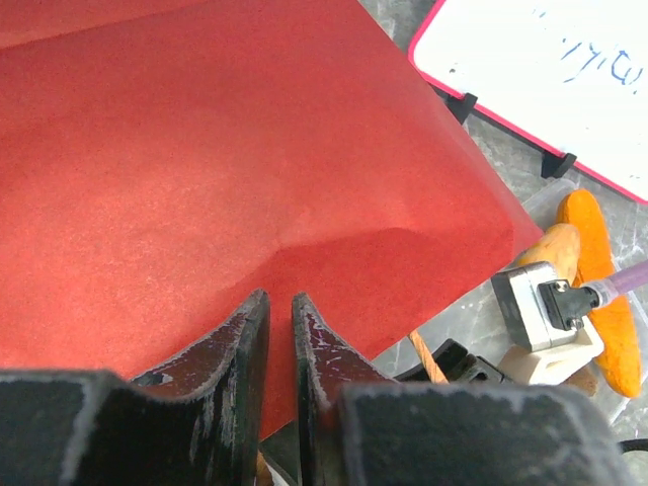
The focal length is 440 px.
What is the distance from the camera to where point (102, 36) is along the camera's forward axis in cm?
20.9

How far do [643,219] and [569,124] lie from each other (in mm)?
224

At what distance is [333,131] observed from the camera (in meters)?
0.225

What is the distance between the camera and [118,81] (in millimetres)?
201

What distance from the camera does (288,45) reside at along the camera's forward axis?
0.795 feet

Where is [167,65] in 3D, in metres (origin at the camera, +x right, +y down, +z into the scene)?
(-0.078, -0.088, 0.212)

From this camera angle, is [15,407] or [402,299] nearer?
[15,407]

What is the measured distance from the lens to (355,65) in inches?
9.92

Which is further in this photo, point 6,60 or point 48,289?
point 6,60

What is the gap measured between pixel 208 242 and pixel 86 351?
0.201 ft

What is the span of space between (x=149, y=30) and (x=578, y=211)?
0.461m

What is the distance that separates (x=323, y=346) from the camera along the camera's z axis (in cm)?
9.2

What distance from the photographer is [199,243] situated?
0.586 feet

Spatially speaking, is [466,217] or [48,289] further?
[466,217]

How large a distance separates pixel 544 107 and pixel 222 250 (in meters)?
0.424

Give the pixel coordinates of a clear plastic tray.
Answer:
(540, 199)

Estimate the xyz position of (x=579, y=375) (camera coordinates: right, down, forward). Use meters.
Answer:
(0.242, 0.126, 0.426)

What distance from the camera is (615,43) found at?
0.433m
